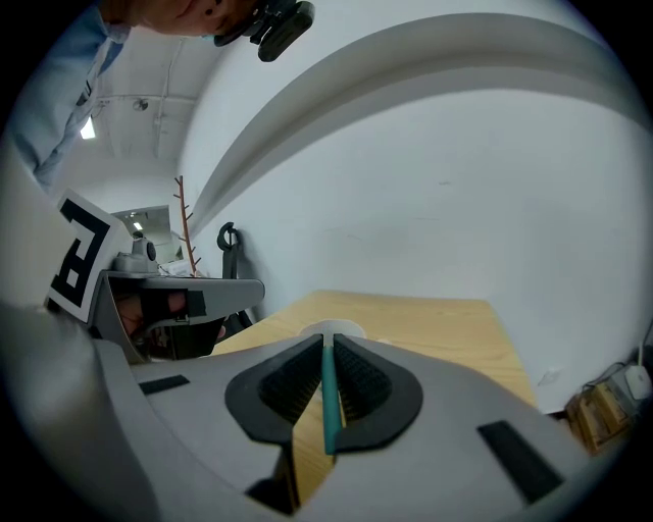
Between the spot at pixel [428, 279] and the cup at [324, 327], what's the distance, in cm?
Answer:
33.1 cm
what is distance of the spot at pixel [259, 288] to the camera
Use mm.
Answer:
149 mm
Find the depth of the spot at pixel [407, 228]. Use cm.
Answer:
41.7 cm
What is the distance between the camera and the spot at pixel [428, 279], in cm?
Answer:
41.2 cm
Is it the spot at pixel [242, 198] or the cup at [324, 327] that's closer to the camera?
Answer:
the cup at [324, 327]
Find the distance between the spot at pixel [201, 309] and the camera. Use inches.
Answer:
3.8 in
